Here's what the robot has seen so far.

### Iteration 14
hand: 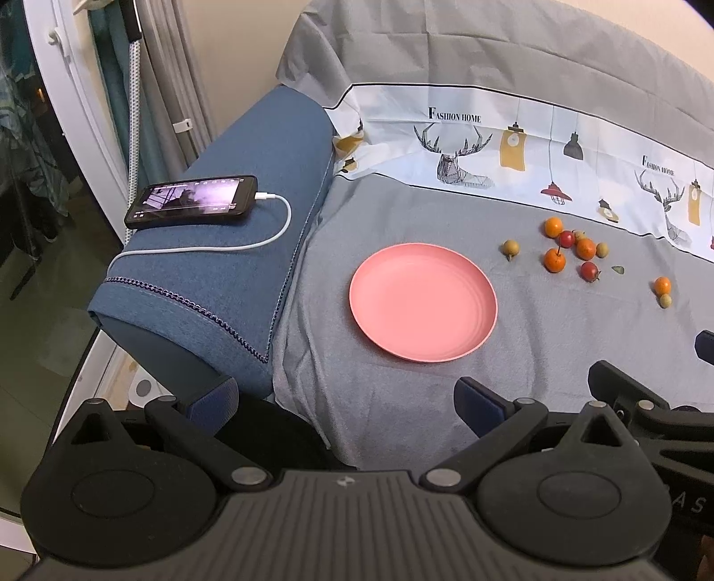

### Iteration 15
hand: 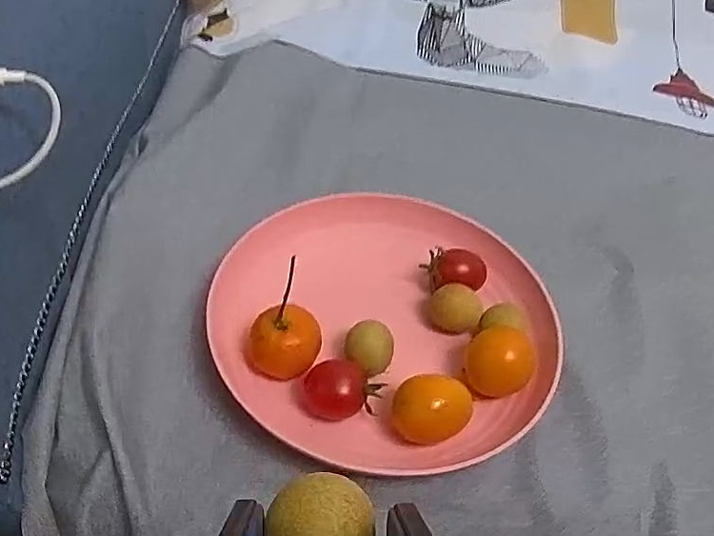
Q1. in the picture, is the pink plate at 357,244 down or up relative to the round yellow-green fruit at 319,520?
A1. up

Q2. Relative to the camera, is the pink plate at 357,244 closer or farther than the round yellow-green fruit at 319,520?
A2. farther

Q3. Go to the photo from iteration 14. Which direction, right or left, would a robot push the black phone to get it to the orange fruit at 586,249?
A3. right

